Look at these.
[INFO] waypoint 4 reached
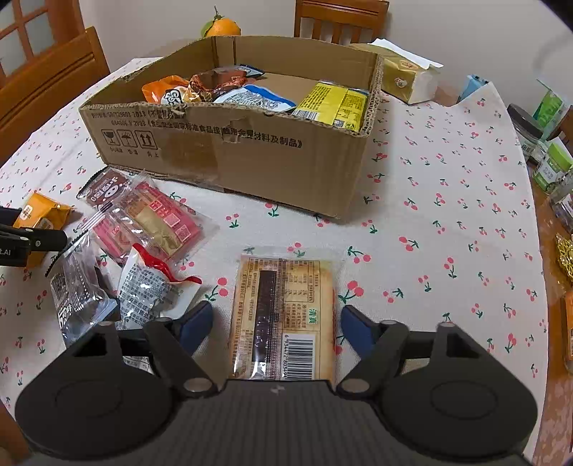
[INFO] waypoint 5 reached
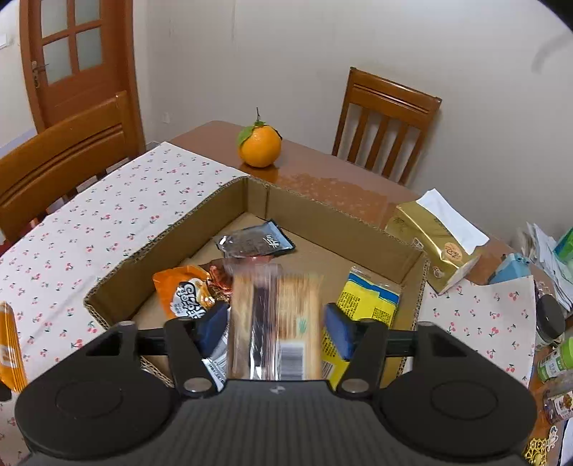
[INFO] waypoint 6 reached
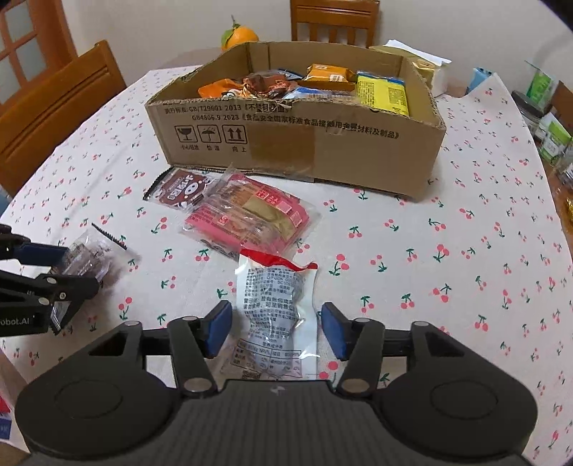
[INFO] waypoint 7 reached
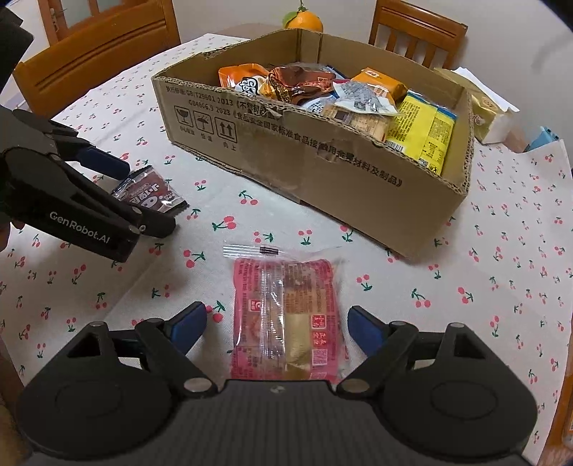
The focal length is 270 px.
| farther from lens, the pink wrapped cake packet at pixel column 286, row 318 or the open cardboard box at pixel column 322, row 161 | the open cardboard box |
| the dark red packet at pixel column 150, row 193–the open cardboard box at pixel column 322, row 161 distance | 0.141 m |
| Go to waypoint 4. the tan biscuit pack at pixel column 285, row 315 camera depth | 0.130 m |
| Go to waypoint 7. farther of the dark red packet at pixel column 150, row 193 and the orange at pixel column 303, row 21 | the orange |
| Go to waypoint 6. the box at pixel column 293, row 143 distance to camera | 0.200 m |
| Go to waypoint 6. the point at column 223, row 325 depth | 0.116 m |
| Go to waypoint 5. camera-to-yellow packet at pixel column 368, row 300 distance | 0.273 m |
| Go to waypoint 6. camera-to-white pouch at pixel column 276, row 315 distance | 0.150 m |
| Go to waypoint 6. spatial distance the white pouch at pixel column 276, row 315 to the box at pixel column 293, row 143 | 0.131 m |
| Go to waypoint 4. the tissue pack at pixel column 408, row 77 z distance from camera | 0.290 m |
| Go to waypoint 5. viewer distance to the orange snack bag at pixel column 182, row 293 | 0.242 m |
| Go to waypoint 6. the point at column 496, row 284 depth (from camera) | 0.165 m |
